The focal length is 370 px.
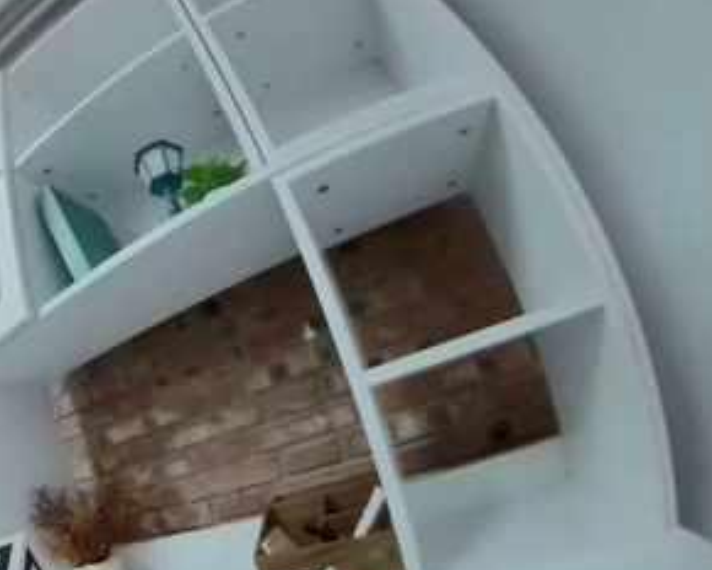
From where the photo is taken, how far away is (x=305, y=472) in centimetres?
63.0

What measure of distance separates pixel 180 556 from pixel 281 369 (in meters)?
0.425

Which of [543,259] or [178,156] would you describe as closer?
[543,259]

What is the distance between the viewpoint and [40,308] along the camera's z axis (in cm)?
43.8

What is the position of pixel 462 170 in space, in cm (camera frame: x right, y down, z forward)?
(15.6, -16.7, 58.0)

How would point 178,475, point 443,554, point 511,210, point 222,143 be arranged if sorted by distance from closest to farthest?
point 443,554, point 511,210, point 178,475, point 222,143

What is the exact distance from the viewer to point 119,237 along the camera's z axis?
0.710 metres

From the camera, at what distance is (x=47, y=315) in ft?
1.433

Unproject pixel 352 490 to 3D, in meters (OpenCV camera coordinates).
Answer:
(0.008, 0.296, 0.500)

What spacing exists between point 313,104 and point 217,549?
2.848 feet

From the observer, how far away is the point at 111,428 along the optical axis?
67.1cm

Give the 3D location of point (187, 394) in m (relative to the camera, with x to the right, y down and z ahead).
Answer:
(-0.339, 0.214, 0.683)

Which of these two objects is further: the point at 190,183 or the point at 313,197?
the point at 190,183

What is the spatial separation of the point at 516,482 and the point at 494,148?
46.3 centimetres

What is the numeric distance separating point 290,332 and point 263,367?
0.085m

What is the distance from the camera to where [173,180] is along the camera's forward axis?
0.524 m

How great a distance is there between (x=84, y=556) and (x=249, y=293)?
61.9 centimetres

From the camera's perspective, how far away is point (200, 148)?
0.744 meters

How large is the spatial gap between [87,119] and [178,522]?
32.15 inches

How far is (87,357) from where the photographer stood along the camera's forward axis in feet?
2.105

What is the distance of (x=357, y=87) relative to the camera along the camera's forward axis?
0.743 metres

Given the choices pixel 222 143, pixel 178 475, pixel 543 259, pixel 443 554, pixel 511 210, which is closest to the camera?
pixel 443 554

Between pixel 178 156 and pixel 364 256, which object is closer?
pixel 178 156
